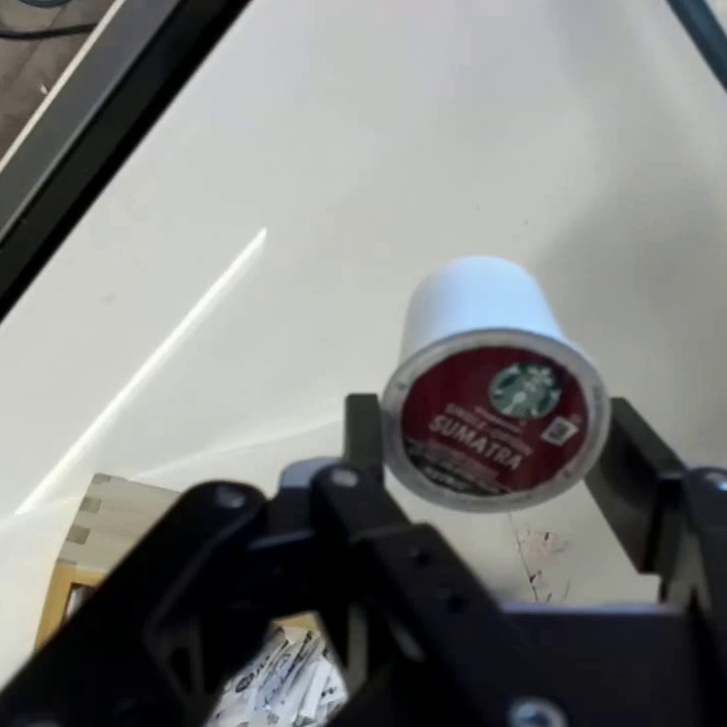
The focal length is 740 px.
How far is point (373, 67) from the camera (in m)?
0.271
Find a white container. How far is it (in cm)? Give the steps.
Location: (497, 405)
Opposite edges: (402, 362), (609, 421)
Size in the image = √((609 - 402)² + (421 - 362)²) = 215 px
True size ≈ 4.5 cm
Depth = focal length × true size / size in the image = 740 × 4.5 / 215 = 15.5 cm
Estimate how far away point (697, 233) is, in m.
0.308
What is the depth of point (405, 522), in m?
0.111
